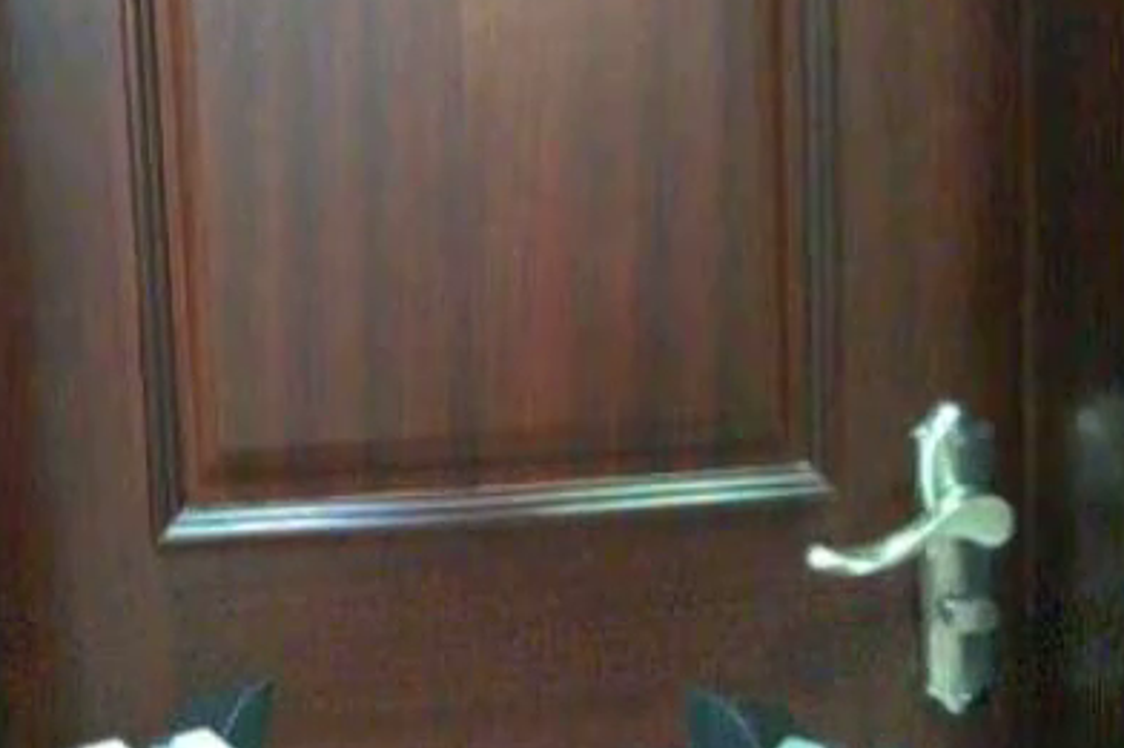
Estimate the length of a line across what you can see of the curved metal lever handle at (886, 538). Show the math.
Actual size: about 11.8 cm
Edges: (805, 556), (1013, 512)
Size in pixels = sqrt((1013 - 805)^2 + (556 - 512)^2) = 213 px
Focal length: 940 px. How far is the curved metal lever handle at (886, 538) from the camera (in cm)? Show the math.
Depth = focal length * actual size / size in pixels = 940 * 11.8 / 213 = 52.1 cm
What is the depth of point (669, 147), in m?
0.587
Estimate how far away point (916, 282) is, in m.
0.581
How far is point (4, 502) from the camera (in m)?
0.611
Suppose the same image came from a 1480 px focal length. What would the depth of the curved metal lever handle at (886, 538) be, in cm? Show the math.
Depth = focal length * actual size / size in pixels = 1480 * 11.8 / 213 = 82.0 cm
